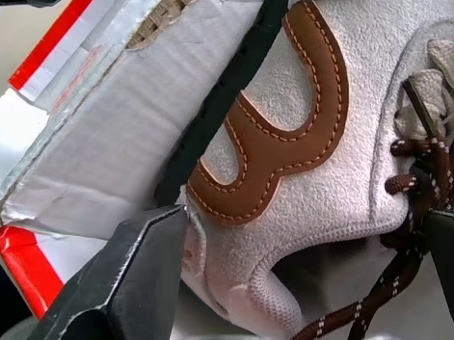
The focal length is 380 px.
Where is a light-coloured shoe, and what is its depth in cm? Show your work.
Position in the image: (288, 179)
Edge pixels: (255, 77), (409, 166)
Size in pixels = √((409 - 255)² + (166 - 77)²) = 178 px
Physical size ≈ 5.1 cm
Depth = focal length · physical size / size in pixels = 380 · 5.1 / 178 = 10.9 cm
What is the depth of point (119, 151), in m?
0.108
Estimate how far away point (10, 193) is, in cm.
9.2
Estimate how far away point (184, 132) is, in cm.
11.7
